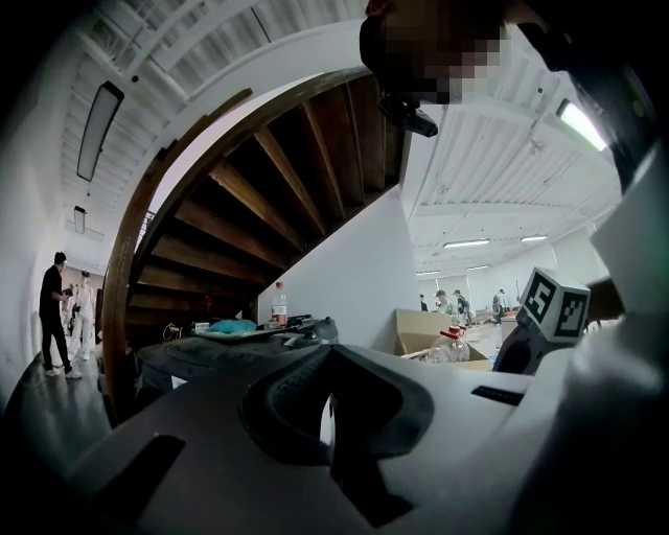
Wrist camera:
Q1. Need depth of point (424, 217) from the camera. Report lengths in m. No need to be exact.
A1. 2.3 m

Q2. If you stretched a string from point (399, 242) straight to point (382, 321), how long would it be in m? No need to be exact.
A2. 0.8 m

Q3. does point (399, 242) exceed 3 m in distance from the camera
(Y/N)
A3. N

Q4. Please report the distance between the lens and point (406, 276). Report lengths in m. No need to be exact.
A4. 1.5 m

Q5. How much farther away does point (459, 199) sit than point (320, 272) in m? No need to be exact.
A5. 0.3 m

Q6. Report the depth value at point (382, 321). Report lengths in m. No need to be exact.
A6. 1.4 m

